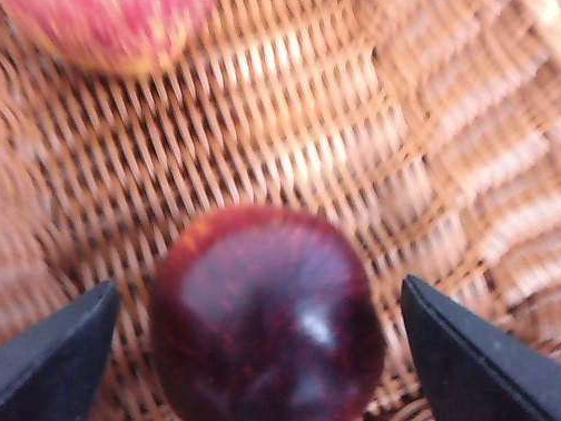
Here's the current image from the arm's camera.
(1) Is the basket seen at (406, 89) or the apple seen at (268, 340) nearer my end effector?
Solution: the apple
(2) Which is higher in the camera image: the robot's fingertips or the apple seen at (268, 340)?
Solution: the robot's fingertips
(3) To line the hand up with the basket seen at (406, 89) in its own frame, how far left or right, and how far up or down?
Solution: right by 0.052 m / up by 0.034 m
